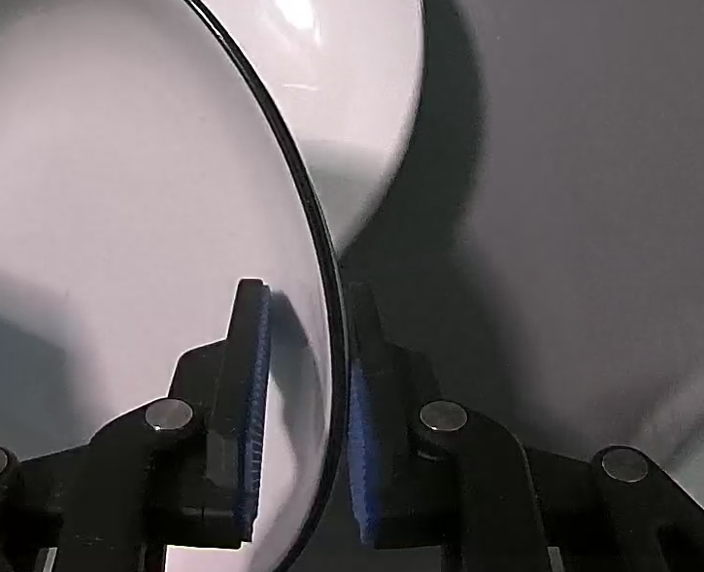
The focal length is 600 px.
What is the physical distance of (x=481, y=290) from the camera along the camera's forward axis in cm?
18.3

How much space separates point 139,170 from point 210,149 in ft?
0.070

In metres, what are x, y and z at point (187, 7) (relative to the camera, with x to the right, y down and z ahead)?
(-0.028, -0.048, 0.094)

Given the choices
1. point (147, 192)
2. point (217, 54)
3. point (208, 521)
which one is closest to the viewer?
point (208, 521)

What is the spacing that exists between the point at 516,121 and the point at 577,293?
55 millimetres

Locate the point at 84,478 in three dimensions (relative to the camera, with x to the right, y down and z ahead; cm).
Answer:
(-3.1, 2.4, 6.5)

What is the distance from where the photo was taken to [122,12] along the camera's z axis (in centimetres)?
11.0

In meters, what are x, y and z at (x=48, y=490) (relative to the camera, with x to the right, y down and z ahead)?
(-0.037, 0.028, 0.068)

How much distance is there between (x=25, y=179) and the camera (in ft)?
0.463

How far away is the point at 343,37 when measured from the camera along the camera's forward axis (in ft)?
0.526

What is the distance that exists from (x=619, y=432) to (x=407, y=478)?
13.0 cm

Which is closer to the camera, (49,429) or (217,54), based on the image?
(217,54)

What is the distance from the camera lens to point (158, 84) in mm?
119

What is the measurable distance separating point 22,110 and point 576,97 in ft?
0.515

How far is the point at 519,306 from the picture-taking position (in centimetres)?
18.1

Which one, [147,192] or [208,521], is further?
[147,192]

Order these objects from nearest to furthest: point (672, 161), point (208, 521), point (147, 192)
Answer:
point (208, 521), point (147, 192), point (672, 161)

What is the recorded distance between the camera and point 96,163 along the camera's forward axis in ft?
0.439

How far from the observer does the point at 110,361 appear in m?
0.151

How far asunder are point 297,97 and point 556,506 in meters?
0.138

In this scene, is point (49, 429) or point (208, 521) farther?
point (49, 429)

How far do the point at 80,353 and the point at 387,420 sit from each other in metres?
0.105

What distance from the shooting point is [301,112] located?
0.171 metres
